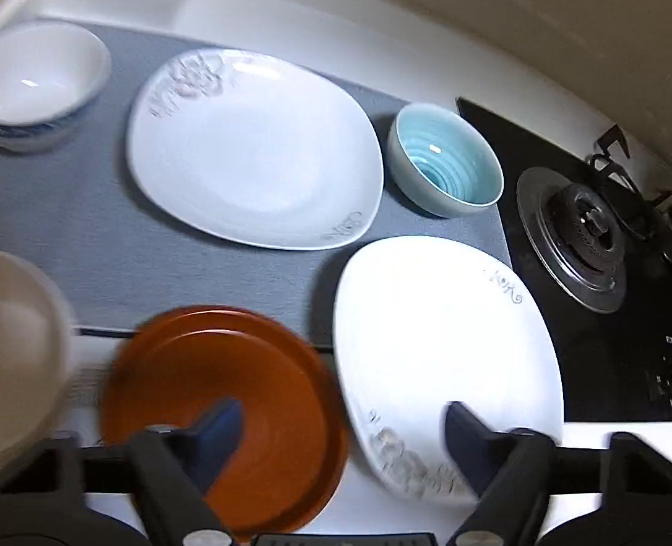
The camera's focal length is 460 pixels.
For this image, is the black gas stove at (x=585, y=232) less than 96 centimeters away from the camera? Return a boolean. True
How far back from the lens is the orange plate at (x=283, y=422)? 28 centimeters
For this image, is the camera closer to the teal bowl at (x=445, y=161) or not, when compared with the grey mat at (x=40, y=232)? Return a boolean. False
